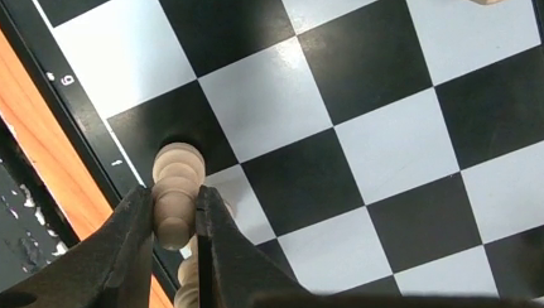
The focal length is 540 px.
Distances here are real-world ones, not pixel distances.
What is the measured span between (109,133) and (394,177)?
0.092m

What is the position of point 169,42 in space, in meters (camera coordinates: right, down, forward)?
(-0.030, -0.032, 0.154)

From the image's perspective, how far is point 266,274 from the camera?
0.087 meters

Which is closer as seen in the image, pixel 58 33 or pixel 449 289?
pixel 58 33

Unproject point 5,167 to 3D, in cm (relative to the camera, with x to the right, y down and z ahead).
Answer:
(-9.6, 0.5, 18.6)

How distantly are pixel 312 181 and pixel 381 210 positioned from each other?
0.026 m

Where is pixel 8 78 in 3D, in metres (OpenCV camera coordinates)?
(-0.088, -0.025, 0.171)

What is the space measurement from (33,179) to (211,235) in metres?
0.117

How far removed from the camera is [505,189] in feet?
0.615

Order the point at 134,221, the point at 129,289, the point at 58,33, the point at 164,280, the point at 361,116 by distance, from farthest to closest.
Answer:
the point at 164,280 → the point at 361,116 → the point at 58,33 → the point at 134,221 → the point at 129,289

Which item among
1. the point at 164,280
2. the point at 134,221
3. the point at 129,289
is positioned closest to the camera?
the point at 129,289

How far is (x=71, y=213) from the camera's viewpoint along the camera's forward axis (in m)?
0.197

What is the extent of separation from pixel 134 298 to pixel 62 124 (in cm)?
10.4

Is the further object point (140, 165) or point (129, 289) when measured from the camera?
point (140, 165)

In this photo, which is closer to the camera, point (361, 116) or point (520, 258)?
point (361, 116)

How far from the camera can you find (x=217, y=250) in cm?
9.6

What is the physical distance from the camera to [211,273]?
0.086 metres

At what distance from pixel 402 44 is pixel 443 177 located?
48 mm

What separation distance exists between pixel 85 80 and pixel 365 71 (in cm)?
8.4

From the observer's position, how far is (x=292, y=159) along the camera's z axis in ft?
0.576

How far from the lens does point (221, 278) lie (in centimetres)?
8.3

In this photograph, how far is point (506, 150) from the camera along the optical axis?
0.593 feet

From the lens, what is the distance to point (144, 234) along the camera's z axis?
102 millimetres
